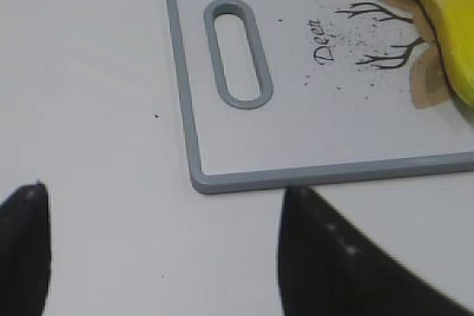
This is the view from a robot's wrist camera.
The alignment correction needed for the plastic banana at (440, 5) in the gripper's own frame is 20.5cm to the right and 2.9cm down.
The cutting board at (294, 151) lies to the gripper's right.
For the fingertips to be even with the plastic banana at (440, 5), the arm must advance 31.9cm.
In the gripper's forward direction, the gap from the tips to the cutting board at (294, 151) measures 24.3cm.
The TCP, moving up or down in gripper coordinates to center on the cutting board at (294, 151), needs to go 11.0cm down.
